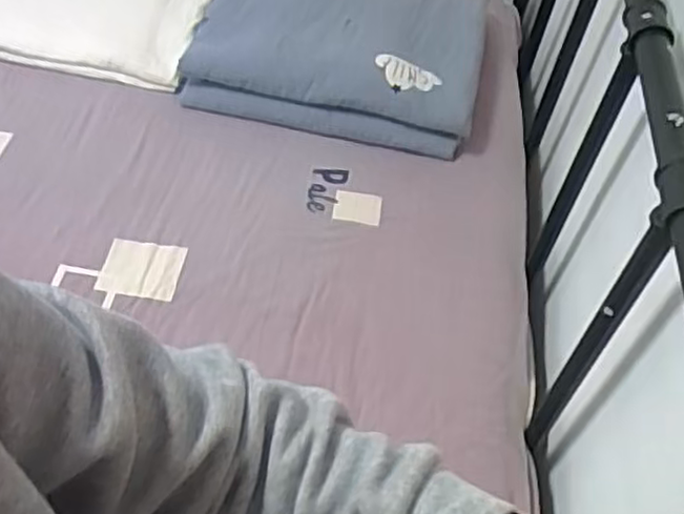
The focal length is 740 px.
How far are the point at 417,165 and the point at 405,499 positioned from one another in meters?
1.061

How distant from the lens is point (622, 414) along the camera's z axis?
95.5 centimetres

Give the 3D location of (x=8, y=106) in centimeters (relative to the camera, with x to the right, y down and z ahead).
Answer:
(-62.5, -28.2, 135.4)

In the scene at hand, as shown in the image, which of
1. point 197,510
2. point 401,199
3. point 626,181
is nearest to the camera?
point 197,510

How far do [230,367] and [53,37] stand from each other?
1.255 metres

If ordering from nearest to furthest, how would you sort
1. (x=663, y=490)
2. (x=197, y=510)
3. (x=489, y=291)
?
(x=197, y=510) → (x=663, y=490) → (x=489, y=291)

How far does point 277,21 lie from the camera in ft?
4.623

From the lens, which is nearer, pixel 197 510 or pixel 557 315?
pixel 197 510

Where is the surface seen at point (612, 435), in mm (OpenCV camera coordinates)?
(339, 224, 969)

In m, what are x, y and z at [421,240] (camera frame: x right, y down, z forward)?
(0.135, -0.029, 1.273)

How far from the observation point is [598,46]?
4.302 feet

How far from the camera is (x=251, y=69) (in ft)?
4.439

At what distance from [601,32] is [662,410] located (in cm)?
68.2

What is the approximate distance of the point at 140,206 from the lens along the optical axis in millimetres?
1294

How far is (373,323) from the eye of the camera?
1.183 meters

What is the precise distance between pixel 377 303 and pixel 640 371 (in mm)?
414

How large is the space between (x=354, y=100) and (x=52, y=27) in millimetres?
641

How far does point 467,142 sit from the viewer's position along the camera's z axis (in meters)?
1.377

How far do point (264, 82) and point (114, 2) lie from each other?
397 mm

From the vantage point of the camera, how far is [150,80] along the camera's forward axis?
1421 mm

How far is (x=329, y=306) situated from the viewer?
119.9 centimetres

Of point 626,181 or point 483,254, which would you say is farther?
point 483,254

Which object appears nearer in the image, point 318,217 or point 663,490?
point 663,490
